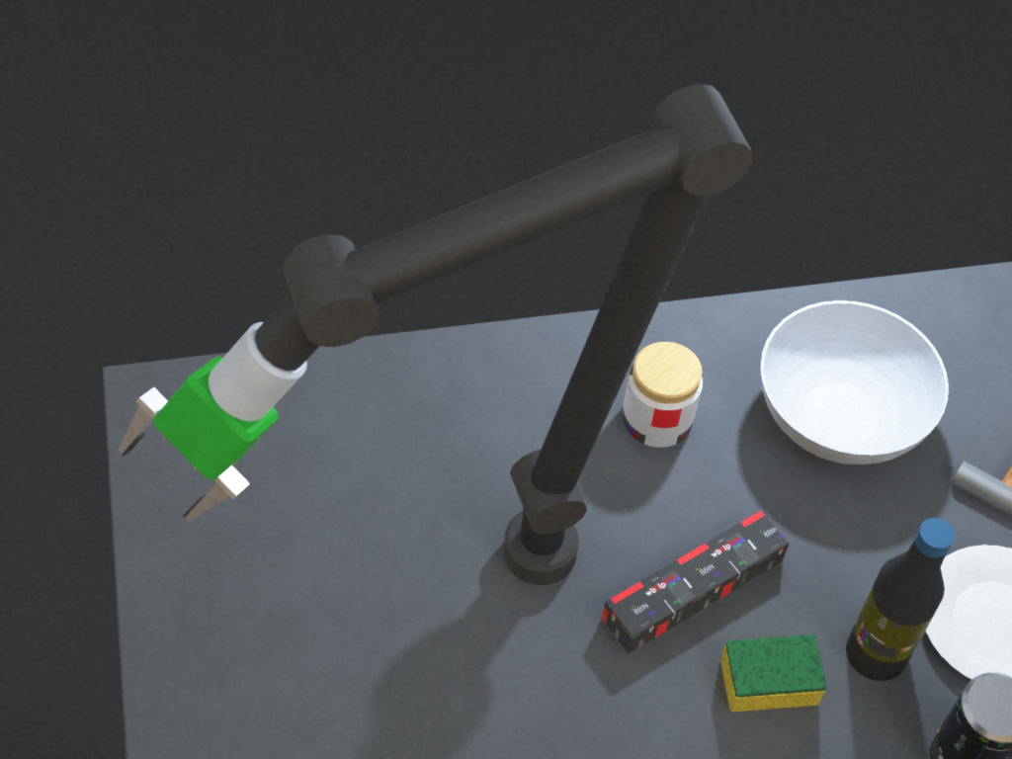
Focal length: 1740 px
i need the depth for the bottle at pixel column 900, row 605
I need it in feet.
5.0
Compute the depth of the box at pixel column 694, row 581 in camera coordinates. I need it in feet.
5.5
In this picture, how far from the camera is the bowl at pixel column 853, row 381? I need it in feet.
6.1
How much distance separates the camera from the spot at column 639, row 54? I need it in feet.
11.0
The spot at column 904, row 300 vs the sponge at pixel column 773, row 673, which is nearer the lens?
sponge at pixel column 773, row 673
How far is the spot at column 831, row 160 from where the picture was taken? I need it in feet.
10.6
